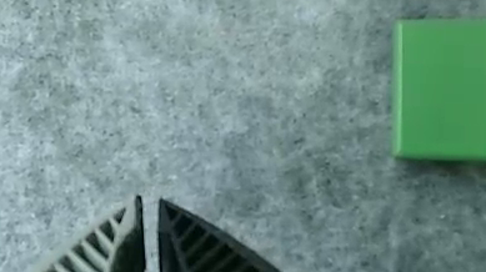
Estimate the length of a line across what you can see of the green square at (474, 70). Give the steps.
Real size ~ 3.3 cm
Opposite edges: (474, 19), (474, 160)
Apparent size = 160 - 19 = 141 px
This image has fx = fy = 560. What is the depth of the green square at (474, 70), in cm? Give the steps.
Depth = focal length * real size / apparent size = 560 * 3.3 / 141 = 13.1 cm
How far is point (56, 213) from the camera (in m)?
0.156
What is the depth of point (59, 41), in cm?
16.1
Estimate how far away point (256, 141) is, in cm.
14.6
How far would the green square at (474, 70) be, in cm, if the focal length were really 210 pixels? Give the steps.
Depth = focal length * real size / apparent size = 210 * 3.3 / 141 = 4.9 cm
